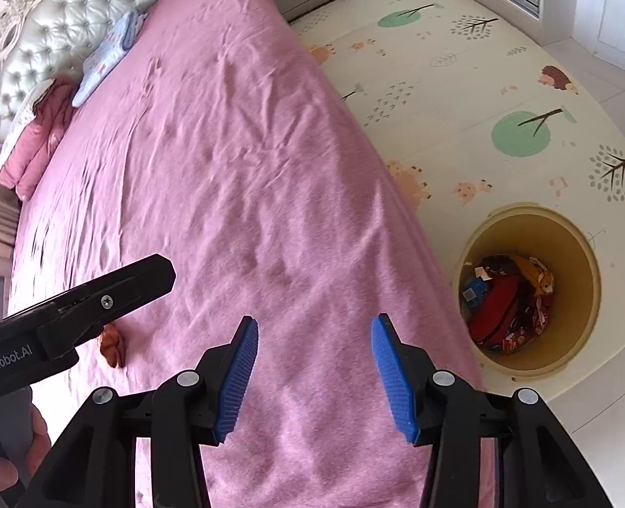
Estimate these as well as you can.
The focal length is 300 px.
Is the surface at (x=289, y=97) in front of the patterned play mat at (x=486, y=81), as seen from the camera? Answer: Yes.
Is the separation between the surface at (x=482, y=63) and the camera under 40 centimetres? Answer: No.
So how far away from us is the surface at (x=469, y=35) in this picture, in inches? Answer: Roughly 31.3 inches.
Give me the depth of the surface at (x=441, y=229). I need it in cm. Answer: Roughly 71.3 centimetres.
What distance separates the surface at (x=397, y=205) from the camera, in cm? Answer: Roughly 27.4 centimetres.
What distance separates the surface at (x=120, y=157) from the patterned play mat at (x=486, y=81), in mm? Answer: Roughly 1064 millimetres.
